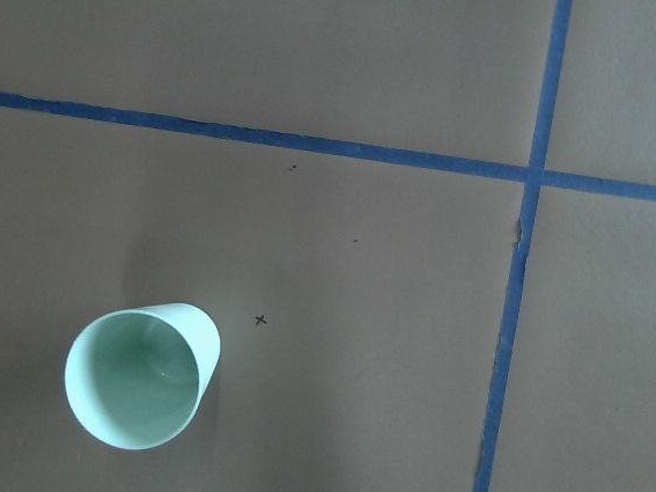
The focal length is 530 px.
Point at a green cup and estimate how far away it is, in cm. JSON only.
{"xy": [140, 365], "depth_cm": 36.3}
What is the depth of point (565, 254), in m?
0.35
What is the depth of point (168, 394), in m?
0.35
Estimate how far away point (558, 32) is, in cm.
34.7
